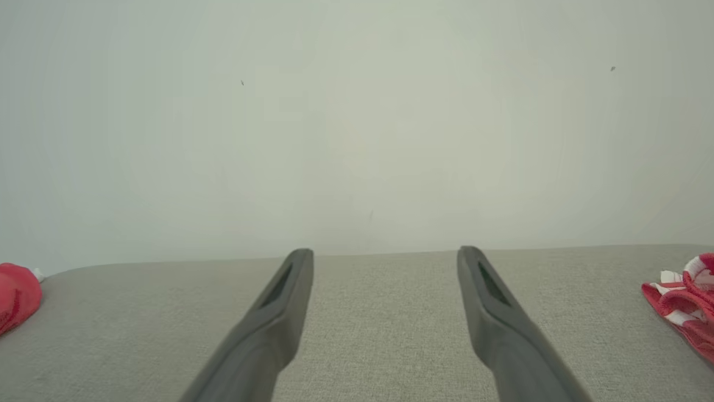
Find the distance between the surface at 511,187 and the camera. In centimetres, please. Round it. 57 cm
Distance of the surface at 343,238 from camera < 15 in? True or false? false
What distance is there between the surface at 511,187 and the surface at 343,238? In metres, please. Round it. 0.31 m
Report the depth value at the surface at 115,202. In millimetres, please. 801 mm
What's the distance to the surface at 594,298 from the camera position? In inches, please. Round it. 12 in
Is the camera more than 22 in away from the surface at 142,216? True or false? true
